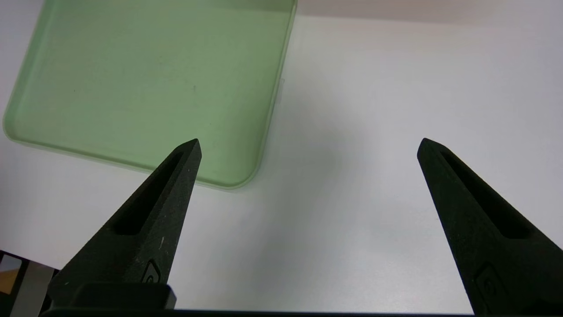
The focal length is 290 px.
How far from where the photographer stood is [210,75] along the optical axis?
35.6 centimetres

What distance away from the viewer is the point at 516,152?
0.277 metres

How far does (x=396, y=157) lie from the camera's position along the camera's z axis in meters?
0.298

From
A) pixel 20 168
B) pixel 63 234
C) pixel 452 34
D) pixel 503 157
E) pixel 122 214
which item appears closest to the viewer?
pixel 122 214

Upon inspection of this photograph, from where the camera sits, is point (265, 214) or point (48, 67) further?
point (48, 67)

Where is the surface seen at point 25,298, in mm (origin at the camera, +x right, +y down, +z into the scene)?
(-330, 176, 363)

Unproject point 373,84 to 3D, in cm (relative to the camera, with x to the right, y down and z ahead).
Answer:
(10.0, -8.4, 31.6)

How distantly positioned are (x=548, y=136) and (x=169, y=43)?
44.1 centimetres

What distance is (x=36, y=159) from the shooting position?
38.7cm

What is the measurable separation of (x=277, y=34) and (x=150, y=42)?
176 millimetres

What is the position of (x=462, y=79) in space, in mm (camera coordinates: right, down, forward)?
(189, -86, 299)

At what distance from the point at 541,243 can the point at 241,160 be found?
0.928 ft

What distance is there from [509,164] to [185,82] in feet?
1.214

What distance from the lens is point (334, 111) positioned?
319mm

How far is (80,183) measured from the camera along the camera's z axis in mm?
367

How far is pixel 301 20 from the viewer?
347 millimetres

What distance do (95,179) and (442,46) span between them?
1.457 feet

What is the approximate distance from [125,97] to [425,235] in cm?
39.5

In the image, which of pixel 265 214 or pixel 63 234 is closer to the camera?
pixel 265 214

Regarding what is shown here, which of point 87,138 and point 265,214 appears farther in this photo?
point 87,138

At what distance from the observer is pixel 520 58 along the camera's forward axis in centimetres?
29.2

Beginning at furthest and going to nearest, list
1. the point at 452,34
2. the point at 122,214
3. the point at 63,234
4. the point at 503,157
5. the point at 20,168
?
the point at 20,168 > the point at 63,234 > the point at 452,34 > the point at 503,157 > the point at 122,214

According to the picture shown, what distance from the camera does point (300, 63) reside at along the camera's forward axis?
337 millimetres
